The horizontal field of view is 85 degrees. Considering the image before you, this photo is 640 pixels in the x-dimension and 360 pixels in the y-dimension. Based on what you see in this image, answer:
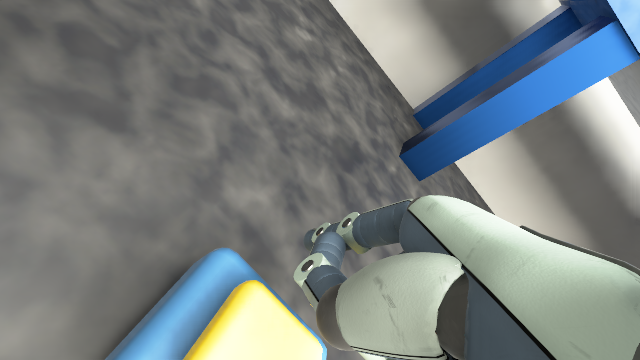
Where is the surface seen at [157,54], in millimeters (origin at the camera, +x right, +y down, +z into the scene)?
(-148, -114, 317)

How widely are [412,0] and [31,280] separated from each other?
872 millimetres

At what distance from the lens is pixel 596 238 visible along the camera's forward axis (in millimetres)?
939

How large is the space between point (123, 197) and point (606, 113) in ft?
3.215

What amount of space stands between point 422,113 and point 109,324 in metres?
0.721

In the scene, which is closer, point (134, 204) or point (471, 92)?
point (134, 204)

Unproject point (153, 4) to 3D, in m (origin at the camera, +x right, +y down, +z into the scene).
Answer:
(-0.166, -0.175, 0.347)

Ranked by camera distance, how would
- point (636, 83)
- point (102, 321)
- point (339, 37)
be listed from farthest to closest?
point (339, 37) → point (636, 83) → point (102, 321)

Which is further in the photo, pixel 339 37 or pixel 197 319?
pixel 339 37

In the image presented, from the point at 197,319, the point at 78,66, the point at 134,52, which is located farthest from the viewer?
the point at 134,52

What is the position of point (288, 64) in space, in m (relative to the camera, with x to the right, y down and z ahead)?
(-0.044, -0.161, 0.487)

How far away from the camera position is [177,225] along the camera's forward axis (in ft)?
0.817

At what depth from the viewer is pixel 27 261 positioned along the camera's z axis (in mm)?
180

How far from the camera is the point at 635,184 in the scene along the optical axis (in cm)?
84.6

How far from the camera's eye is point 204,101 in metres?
0.331

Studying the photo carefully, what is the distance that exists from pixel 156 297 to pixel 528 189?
3.214 ft

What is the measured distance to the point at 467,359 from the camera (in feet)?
0.219

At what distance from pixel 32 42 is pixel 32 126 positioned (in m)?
0.070

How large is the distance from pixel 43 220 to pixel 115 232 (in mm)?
37

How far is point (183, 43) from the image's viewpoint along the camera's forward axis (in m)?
0.350

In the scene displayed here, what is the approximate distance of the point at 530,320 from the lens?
5.7 cm

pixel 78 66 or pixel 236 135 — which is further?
pixel 236 135

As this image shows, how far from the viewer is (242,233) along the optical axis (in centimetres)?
28.7
